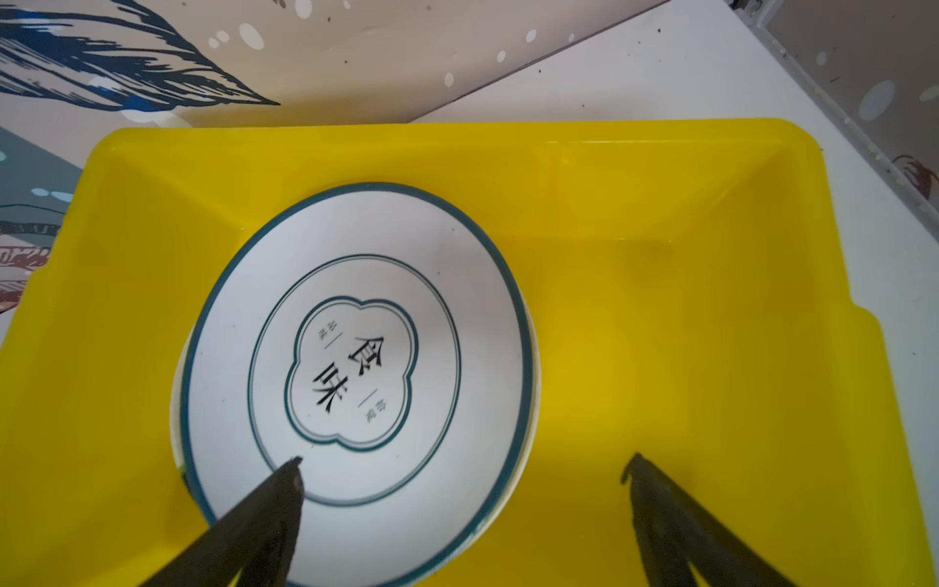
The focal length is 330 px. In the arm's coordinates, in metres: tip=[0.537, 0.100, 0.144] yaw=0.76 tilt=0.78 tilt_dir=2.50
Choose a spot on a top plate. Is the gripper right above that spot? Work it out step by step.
Top plate: at (360, 359)
Spot straight below the gripper: (483, 450)
Gap right in the picture ≈ -0.065 m
Gap up in the picture ≈ 0.039 m
Picture right, in the arm's axes = (cos(yaw), sin(yaw)) = (cos(0.76), sin(0.76)) = (0.725, 0.689)
Picture up, in the arm's axes = (-sin(yaw), cos(yaw)) = (-0.689, 0.725)
Move = gap right × picture right + gap up × picture up = -0.065 × (0.725, 0.689) + 0.039 × (-0.689, 0.725) = (-0.074, -0.017) m
New position = tip + move = (0.537, 0.100) + (-0.074, -0.017) = (0.463, 0.083) m
Length of the move = √((-0.074)² + (-0.017)²) = 0.076 m
Lined up (within 0.02 m)? 0.076 ≥ 0.02, so no
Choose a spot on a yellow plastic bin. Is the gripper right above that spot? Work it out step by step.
Yellow plastic bin: at (663, 231)
Spot straight below the gripper: (483, 450)
Gap right in the picture ≈ 0.114 m
Gap up in the picture ≈ 0.117 m
Picture right, in the arm's axes = (cos(yaw), sin(yaw)) = (cos(0.76), sin(0.76)) = (0.725, 0.689)
Picture up, in the arm's axes = (-sin(yaw), cos(yaw)) = (-0.689, 0.725)
Move = gap right × picture right + gap up × picture up = 0.114 × (0.725, 0.689) + 0.117 × (-0.689, 0.725) = (0.002, 0.163) m
New position = tip + move = (0.537, 0.100) + (0.002, 0.163) = (0.539, 0.263) m
Length of the move = √(0.002² + 0.163²) = 0.163 m
Lined up (within 0.02 m)? 0.163 ≥ 0.02, so no
